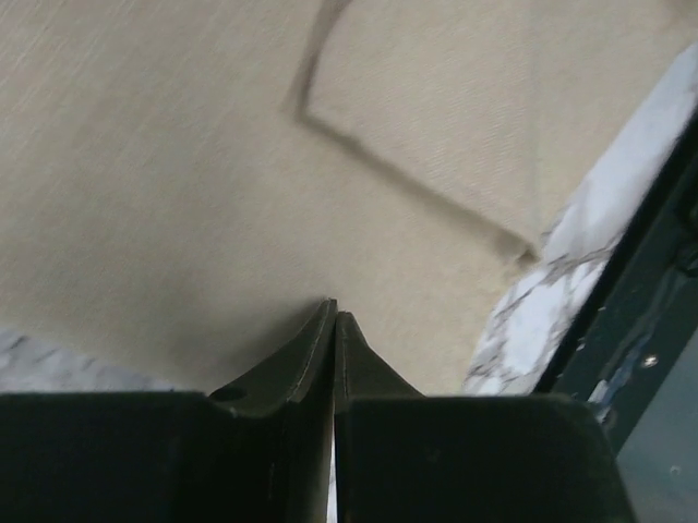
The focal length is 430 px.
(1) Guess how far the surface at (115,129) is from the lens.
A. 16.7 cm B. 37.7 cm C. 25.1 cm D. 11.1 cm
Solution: D. 11.1 cm
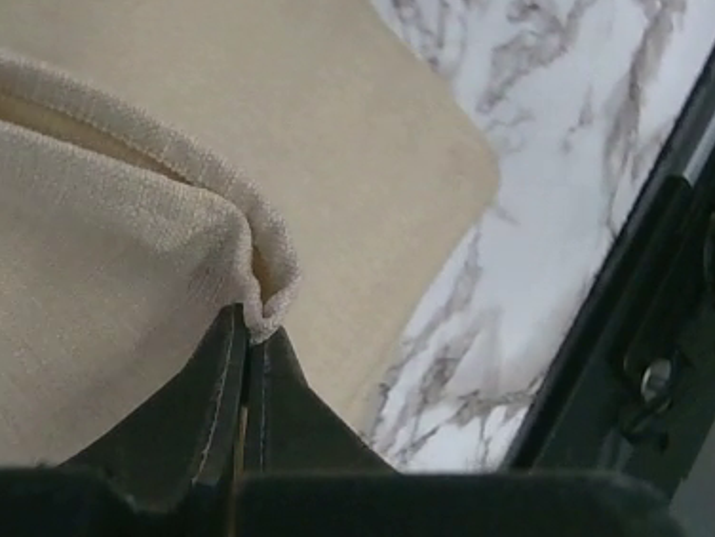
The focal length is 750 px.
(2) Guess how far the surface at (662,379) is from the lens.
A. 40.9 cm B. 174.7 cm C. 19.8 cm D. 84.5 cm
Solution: A. 40.9 cm
